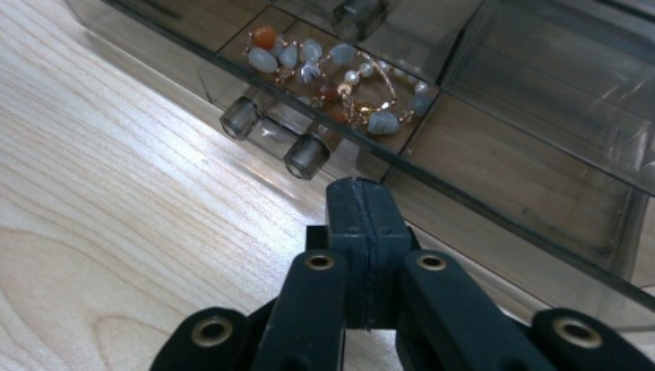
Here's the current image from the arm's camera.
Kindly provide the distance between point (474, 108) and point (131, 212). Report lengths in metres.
~0.132 metres.

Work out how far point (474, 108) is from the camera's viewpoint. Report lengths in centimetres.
~13.5 centimetres.

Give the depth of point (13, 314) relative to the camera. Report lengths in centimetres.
~10.1 centimetres.

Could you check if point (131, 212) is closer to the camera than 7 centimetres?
No.

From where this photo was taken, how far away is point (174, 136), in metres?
~0.128 metres.

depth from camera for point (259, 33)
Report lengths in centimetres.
~14.2 centimetres.

